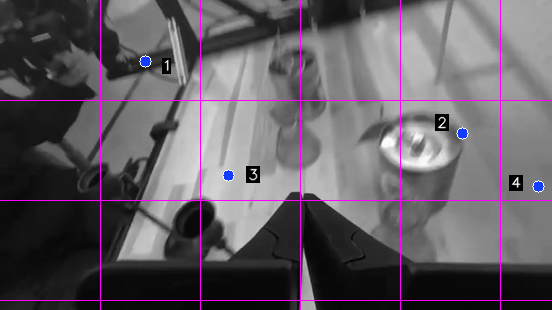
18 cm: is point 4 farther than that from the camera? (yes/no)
yes
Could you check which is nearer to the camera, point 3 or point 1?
point 3
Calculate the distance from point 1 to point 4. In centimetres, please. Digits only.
82.8
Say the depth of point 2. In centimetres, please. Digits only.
36.6
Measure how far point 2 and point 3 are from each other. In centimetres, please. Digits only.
32.9
